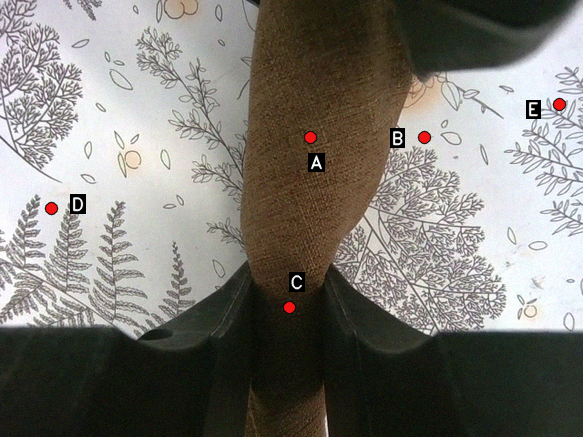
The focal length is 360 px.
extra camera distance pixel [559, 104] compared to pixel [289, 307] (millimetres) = 30
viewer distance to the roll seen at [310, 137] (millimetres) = 103
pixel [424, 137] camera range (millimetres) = 145
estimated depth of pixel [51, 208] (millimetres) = 155
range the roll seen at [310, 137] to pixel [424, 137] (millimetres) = 65
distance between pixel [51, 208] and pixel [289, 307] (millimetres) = 118
